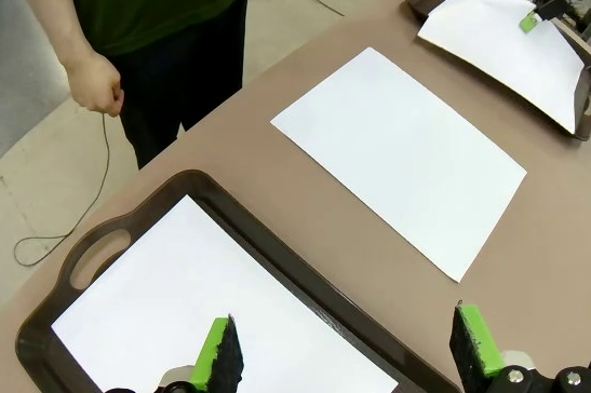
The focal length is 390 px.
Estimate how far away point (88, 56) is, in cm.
43.3
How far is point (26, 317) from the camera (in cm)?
31.7
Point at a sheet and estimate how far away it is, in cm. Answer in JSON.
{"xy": [474, 27], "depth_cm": 62.0}
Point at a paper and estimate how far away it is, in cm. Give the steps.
Location: (441, 184)
Edges: (323, 81), (493, 228)
Apparent size = √((493 − 323)² + (228 − 81)²) = 225 px
Real size ≈ 29.5 cm
Distance = focal length × real size / apparent size = 390 × 29.5 / 225 = 51.1 cm
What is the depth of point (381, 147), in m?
0.484
